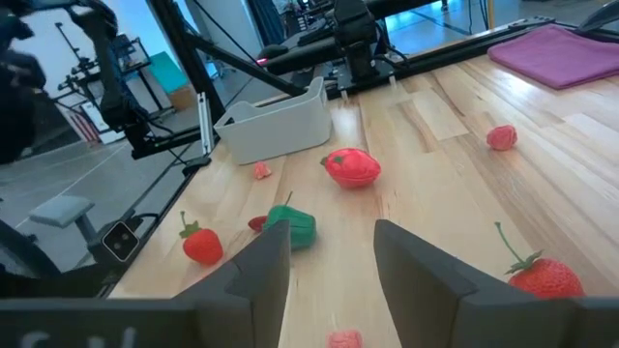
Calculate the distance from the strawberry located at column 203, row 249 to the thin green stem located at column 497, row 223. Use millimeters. 299mm
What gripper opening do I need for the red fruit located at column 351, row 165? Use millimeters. 55mm
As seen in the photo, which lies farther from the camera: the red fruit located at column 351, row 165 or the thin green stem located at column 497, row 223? the red fruit
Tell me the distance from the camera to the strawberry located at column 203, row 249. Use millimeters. 353mm
